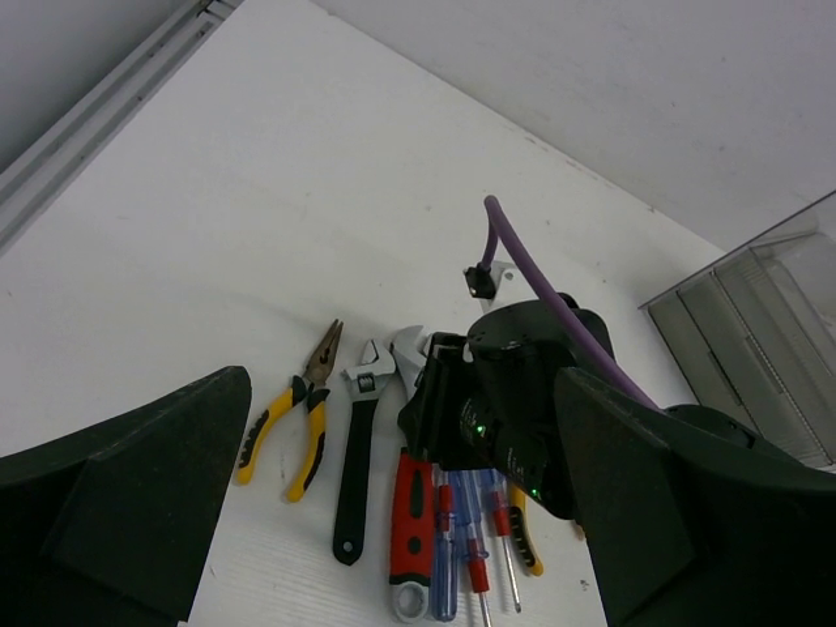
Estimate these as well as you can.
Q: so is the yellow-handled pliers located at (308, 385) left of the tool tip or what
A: Yes
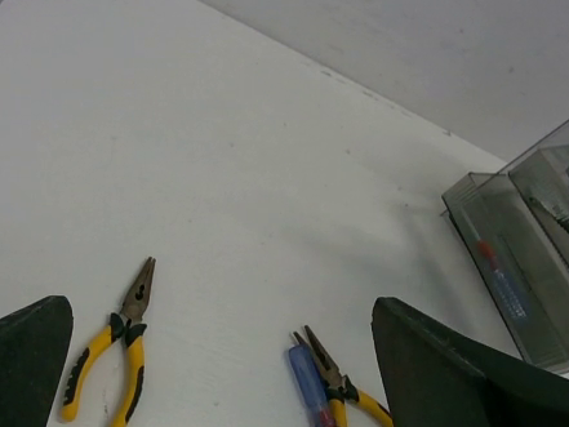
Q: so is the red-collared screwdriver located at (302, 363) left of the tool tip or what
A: No
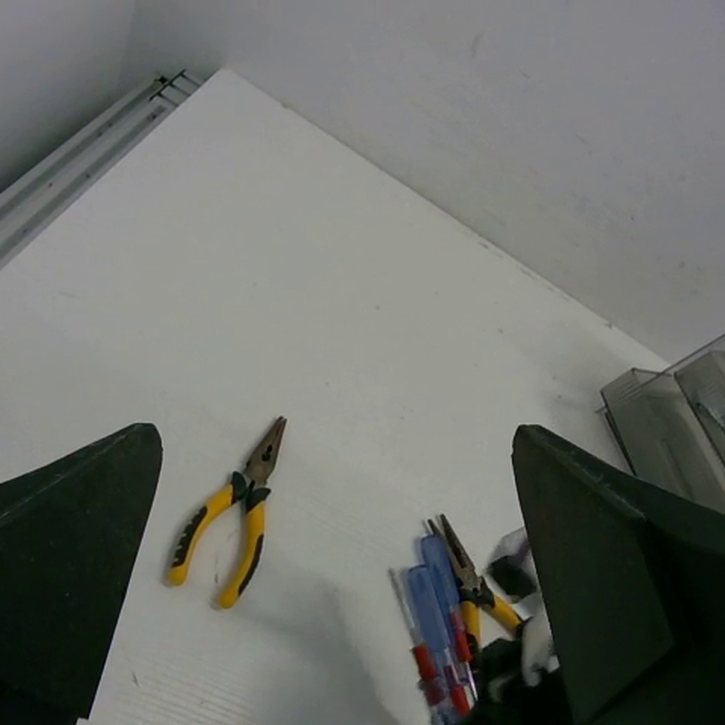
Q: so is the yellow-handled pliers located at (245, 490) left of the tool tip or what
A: Yes
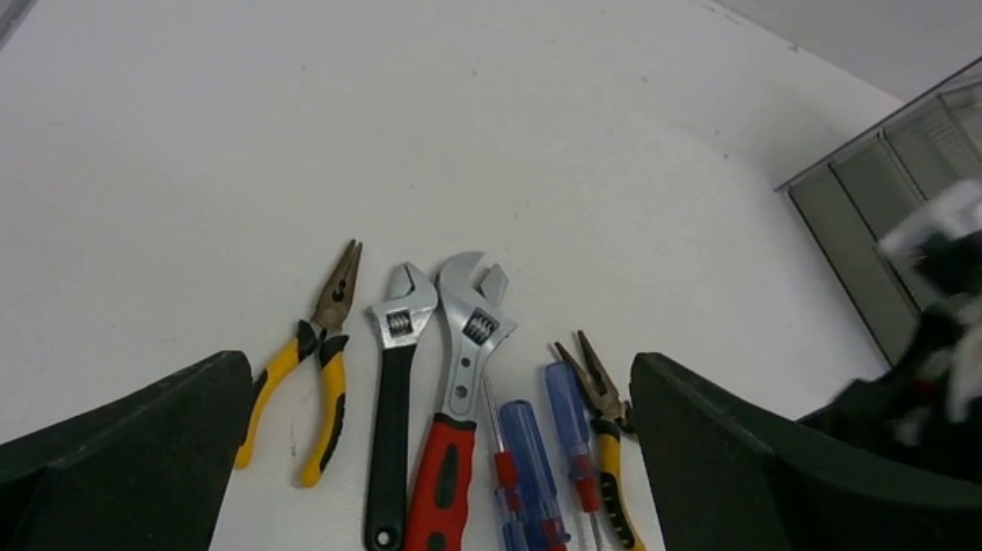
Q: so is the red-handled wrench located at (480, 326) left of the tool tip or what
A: No
